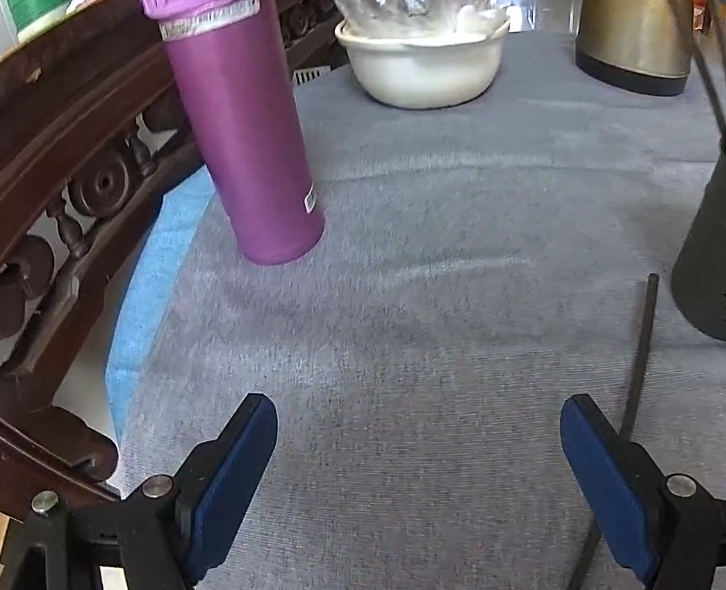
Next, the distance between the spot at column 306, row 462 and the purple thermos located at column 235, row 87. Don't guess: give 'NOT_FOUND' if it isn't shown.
19.4cm
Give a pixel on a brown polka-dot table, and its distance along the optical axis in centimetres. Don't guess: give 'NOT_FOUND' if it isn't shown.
NOT_FOUND
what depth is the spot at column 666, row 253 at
24.2cm
